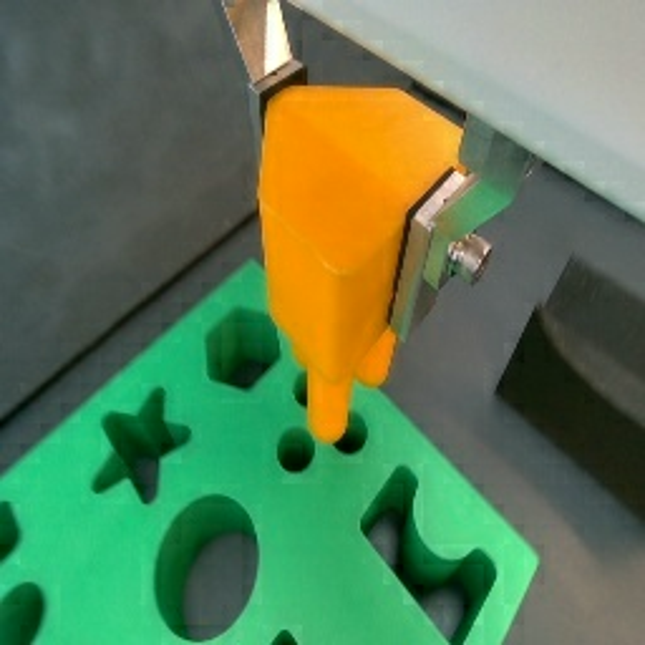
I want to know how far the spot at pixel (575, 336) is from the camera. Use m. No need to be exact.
About 0.31 meters.
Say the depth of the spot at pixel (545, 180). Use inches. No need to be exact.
About 16 inches.
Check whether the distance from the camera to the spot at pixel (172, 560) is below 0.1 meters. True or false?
False.
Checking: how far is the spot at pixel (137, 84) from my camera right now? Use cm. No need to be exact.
About 32 centimeters.
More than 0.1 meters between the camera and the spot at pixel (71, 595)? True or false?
True.
